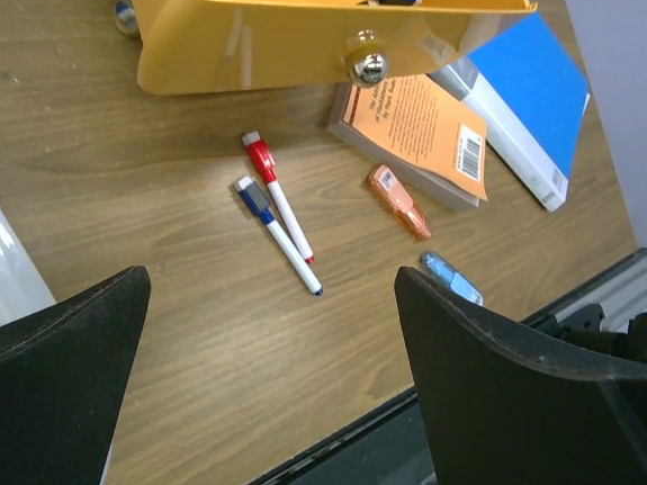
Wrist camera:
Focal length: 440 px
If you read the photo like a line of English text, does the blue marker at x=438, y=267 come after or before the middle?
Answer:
after
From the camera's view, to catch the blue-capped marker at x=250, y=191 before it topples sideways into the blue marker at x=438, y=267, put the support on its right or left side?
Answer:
right
